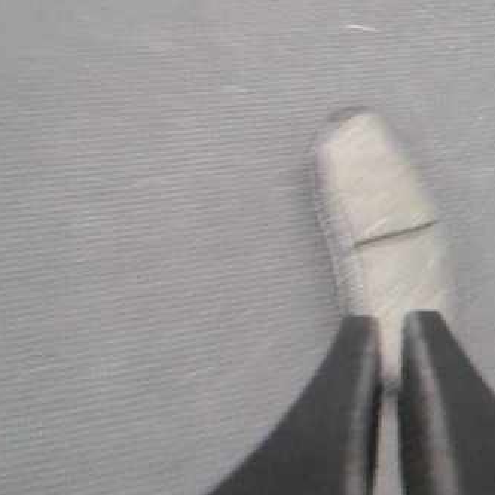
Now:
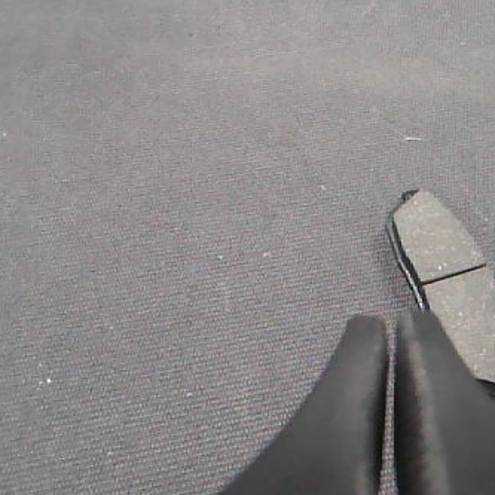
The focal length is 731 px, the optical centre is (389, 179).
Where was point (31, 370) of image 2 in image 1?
out of view
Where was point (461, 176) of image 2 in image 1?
[418, 87]
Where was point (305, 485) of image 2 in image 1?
on the gripper
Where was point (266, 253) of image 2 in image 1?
[152, 179]
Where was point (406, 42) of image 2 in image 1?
out of view
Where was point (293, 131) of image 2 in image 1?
[203, 0]
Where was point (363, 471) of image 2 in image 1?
on the gripper
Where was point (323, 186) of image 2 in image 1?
[236, 86]
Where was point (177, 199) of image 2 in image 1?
[35, 88]
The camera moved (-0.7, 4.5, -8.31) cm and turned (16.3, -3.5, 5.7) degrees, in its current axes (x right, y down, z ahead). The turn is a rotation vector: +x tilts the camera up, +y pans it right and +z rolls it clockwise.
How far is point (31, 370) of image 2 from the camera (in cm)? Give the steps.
Match in image 1: out of view, so can't triangulate
Depth by eye: about 28.9 cm
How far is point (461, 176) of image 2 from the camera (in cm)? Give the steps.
Match in image 1: (418, 87)
Lens distortion: small
Corrected for the turn = (418, 87) rotated by (-16.3, 3.5, -5.7) degrees = (464, 291)
Parallax in y = 291 - 176 = 115 px
Pixels from centre = 291 - 179 = 112 px
Depth = (focal length * move down - pixels from centre * move ahead) / parallax = (731 * 4.5 - 112 * (-8.31)) / 115 = (3289.5 - (-930.72)) / 115 = 4220.22 / 115 = 36.7 cm
